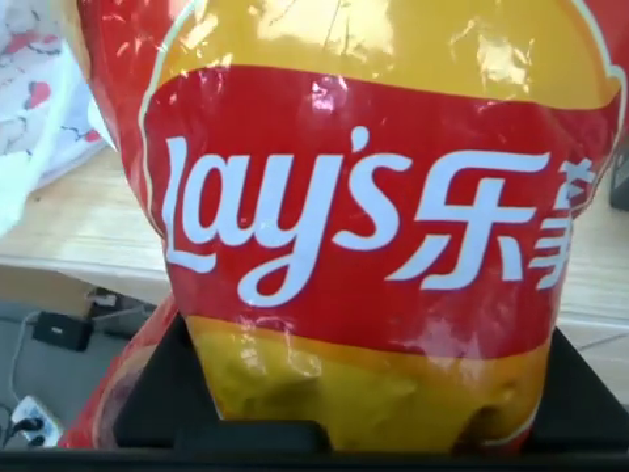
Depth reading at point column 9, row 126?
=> 401mm.
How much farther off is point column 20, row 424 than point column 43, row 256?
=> 1381mm.
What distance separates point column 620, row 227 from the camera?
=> 256mm.
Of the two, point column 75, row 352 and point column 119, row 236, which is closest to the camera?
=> Point column 119, row 236.
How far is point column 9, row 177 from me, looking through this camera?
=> 350mm.
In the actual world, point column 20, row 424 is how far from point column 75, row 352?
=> 332mm.
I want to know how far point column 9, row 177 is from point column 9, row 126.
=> 84mm.
